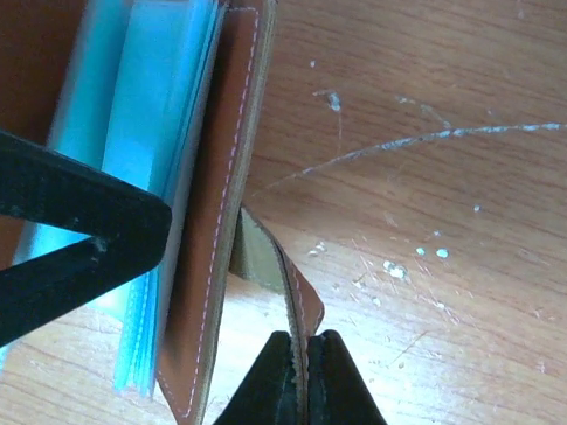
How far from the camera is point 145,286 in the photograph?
0.327 feet

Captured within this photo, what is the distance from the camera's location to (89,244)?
0.085m

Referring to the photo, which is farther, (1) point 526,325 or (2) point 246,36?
(1) point 526,325

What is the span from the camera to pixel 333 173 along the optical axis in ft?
0.471

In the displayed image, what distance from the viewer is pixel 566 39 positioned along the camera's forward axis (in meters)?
0.123

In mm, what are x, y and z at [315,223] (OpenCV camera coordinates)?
(10, 3, 147)

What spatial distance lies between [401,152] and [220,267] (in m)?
0.070

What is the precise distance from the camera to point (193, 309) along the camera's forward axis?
101mm

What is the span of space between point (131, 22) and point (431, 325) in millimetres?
121

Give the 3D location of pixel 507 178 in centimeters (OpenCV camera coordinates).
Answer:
(6.7, -1.0, 13.3)

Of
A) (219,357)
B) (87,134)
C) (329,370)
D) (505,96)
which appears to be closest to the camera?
(329,370)

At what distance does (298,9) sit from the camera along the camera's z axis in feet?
0.452

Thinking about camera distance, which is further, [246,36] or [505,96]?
[505,96]

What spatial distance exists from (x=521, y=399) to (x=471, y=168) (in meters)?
0.075

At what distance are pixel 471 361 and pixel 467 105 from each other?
80 millimetres

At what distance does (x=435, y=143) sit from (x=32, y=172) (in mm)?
108

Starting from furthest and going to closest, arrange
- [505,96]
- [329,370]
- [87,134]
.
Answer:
[505,96] > [87,134] > [329,370]

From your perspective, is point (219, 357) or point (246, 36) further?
point (219, 357)

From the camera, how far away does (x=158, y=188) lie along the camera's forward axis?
0.095 metres

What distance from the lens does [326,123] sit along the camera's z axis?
14.1 cm

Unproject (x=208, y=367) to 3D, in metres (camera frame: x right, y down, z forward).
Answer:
(-0.017, 0.035, 0.106)

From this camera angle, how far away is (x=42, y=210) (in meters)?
0.070

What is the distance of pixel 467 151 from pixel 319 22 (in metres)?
0.059
